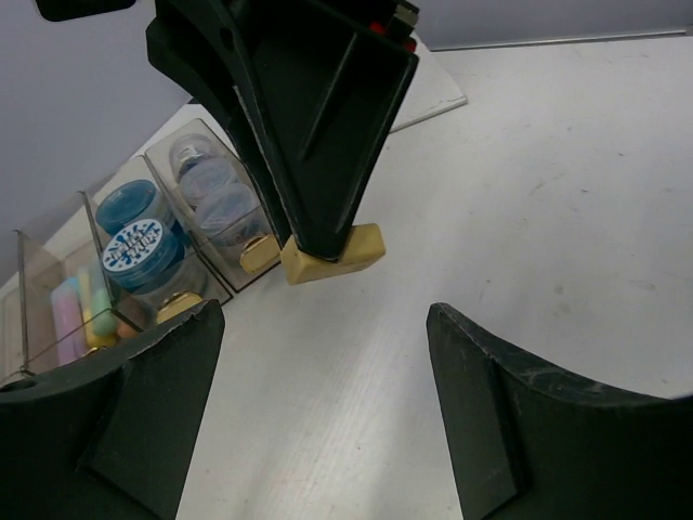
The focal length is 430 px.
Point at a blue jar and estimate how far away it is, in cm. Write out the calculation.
Location: (138, 199)
Edge pixels: (97, 208), (169, 207)
Span in pixels = √((169 − 97)² + (208 − 207)²) = 72 px
Real span ≈ 7.2 cm
Depth = focal length × real span / span in pixels = 430 × 7.2 / 72 = 43.0 cm
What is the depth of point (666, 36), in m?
0.434
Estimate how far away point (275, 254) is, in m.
0.373
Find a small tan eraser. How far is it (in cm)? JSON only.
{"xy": [364, 249], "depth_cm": 15.1}
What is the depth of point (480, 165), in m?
0.399
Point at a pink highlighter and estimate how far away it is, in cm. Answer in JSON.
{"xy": [63, 298], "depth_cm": 41.4}
